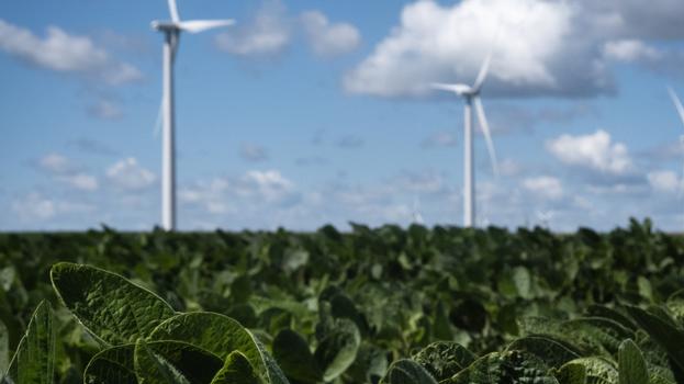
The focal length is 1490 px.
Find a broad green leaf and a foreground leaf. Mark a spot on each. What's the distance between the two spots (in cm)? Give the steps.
Broad green leaf: at (123, 372), depth ≈ 97.1 cm
Foreground leaf: at (37, 362), depth ≈ 97.1 cm
Difference across the image ≈ 5.6 cm
Depth difference = 97.1 - 97.1 = 0.0 cm
Distance = √(difference across the image² + depth difference²) = √(5.6² + 0.0²) = 5.6 cm
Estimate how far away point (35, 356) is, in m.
0.971
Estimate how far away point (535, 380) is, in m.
0.953
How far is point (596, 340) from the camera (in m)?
1.058
